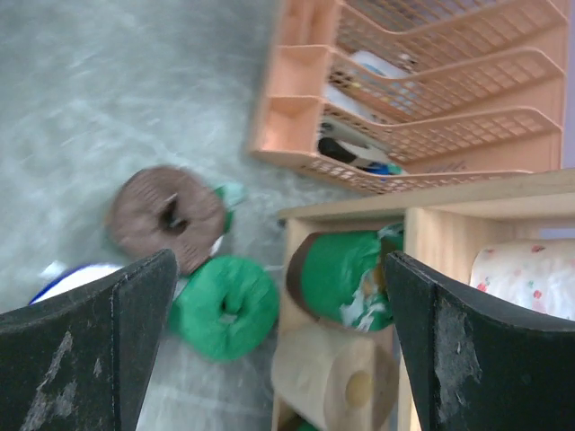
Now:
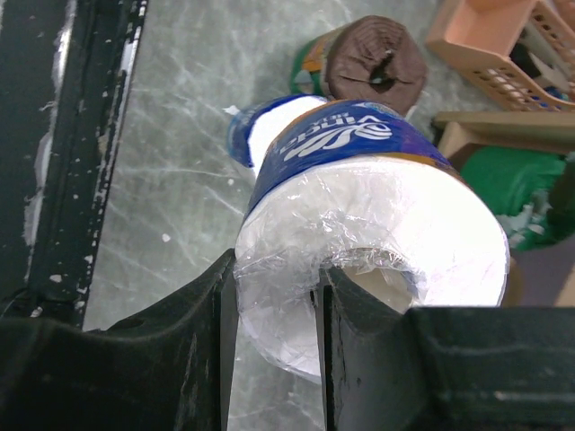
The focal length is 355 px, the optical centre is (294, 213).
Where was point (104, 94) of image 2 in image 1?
out of view
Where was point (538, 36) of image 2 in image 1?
[343, 126]
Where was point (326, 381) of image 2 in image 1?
on the gripper
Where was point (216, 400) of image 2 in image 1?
on the gripper
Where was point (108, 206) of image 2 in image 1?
out of view
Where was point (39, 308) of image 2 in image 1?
on the gripper
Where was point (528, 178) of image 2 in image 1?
[353, 263]
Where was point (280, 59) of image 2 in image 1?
[98, 205]
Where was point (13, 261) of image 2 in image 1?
out of view
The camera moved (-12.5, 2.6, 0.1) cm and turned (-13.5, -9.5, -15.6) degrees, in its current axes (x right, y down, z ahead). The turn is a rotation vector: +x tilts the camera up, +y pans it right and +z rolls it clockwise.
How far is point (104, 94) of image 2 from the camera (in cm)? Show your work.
Match in image 1: out of view, so can't triangulate
Depth: about 37.9 cm
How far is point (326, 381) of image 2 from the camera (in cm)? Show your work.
Match in image 1: it moves with the camera, so can't triangulate
Depth: about 11.7 cm
